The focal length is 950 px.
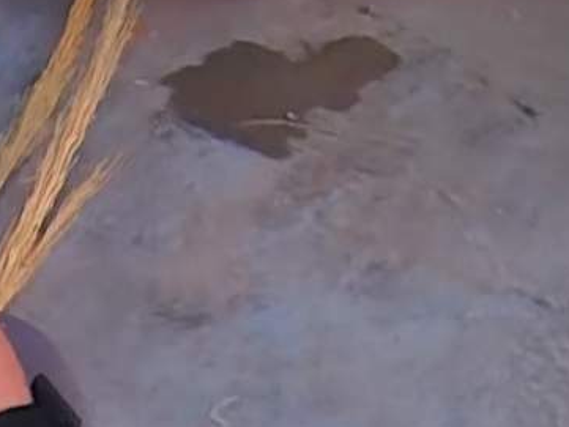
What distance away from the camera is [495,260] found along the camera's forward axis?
0.514 meters

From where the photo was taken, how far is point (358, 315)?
1.605 ft

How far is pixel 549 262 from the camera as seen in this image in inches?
20.18

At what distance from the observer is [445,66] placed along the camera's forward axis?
61.4cm

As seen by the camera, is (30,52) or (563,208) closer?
(563,208)

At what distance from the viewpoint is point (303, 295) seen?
19.48 inches

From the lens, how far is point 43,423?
29.1 centimetres

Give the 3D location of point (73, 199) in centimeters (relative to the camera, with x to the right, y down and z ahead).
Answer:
(-11.9, -0.8, 52.8)

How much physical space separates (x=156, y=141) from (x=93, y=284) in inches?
4.49

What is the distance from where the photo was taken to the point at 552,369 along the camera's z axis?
47.0cm

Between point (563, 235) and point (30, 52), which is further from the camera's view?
point (30, 52)

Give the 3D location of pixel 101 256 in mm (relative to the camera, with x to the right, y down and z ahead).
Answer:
(-99, 23, 508)

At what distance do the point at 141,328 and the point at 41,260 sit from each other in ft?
0.222

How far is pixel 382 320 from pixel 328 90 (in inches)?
6.79

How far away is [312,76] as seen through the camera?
2.004ft

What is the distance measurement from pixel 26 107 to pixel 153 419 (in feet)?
0.753

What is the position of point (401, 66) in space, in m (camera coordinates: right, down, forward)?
(0.075, -0.095, 0.621)

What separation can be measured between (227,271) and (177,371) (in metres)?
0.066

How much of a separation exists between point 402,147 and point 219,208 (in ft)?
0.381

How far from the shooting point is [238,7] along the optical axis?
0.665m
